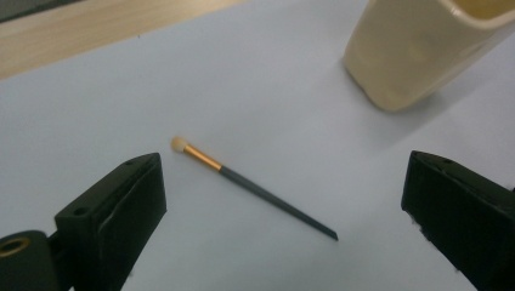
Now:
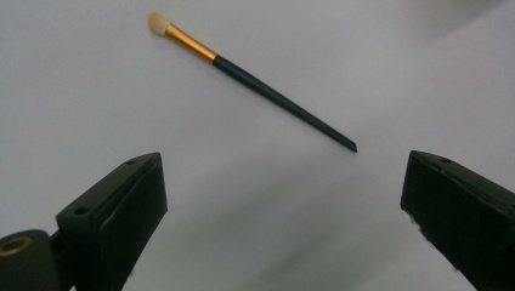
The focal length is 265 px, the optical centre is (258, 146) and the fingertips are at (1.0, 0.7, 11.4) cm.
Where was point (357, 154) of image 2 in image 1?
[339, 242]
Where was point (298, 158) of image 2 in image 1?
[289, 247]
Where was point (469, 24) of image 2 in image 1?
[412, 134]
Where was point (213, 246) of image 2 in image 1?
out of view
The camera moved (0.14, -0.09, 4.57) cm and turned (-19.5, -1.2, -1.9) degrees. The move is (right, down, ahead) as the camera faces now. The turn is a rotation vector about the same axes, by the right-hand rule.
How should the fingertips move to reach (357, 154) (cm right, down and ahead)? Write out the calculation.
In image 1: (339, 242)
Lens distortion: small
Without the rotation = (339, 242) rotated by (19.5, 1.2, 1.9) degrees = (338, 151)
Shift in x = 338 - 357 = -19 px
Pixels from centre = 338 - 258 = 80 px
Depth = (focal length * move right - pixels from centre * move ahead) / shift = (265 * 0.14 - 80 * 4.57) / (-19) = (37.1 - 365.6) / (-19) = -328.5 / (-19) = 17.3 cm
Right of the camera = (x - centre x) * depth / focal length = (357 - 258) * 17.3 / 265 = 6.5 cm
Down from the camera = (y - centre y) * depth / focal length = (154 - 146) * 17.3 / 265 = 0.5 cm
From the fingertips = (right, down, depth) - fingertips = (6.5, 0.5, 17.3) - (1.0, 0.7, 11.4) = (5.5, -0.2, 5.9) cm
Would closing now pinch that exact spot? no
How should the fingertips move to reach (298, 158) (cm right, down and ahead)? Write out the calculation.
In image 1: (289, 247)
Lens distortion: small
Without the rotation = (289, 247) rotated by (19.5, 1.2, 1.9) degrees = (291, 153)
Shift in x = 291 - 298 = -7 px, too small to triangulate
Depth ≈ 17.1 cm
Right of the camera = (x - centre x) * depth / focal length = (298 - 258) * 17.1 / 265 = 2.6 cm
Down from the camera = (y - centre y) * depth / focal length = (158 - 146) * 17.1 / 265 = 0.8 cm
From the fingertips = (right, down, depth) - fingertips = (2.6, 0.8, 17.1) - (1.0, 0.7, 11.4) = (1.6, 0.1, 5.7) cm
Would closing now pinch that exact spot? no
